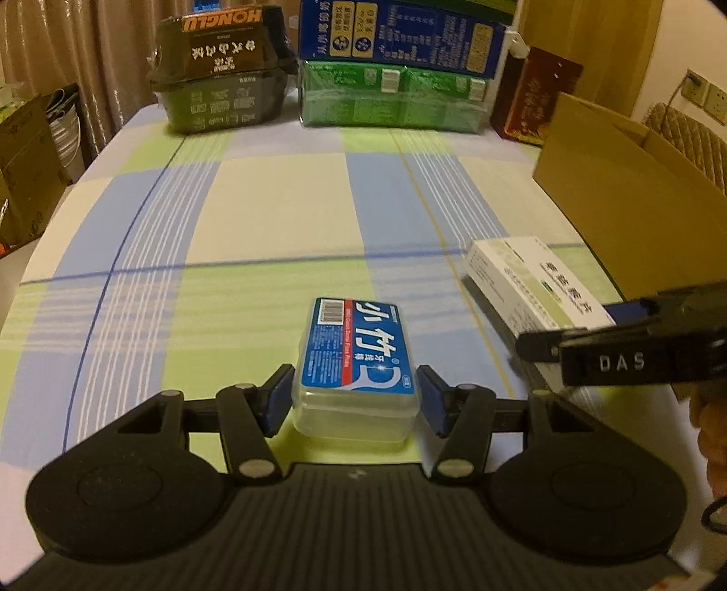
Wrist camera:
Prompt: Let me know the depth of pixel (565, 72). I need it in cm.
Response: roughly 35.5 cm

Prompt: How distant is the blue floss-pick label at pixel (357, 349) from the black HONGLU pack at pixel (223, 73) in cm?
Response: roughly 38.5 cm

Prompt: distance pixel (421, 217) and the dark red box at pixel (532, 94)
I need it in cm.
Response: roughly 31.8 cm

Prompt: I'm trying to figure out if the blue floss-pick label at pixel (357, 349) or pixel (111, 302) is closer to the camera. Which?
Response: the blue floss-pick label at pixel (357, 349)

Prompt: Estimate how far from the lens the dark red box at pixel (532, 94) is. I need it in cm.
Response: roughly 39.9 cm

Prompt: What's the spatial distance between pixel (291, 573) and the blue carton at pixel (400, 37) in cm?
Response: roughly 47.9 cm

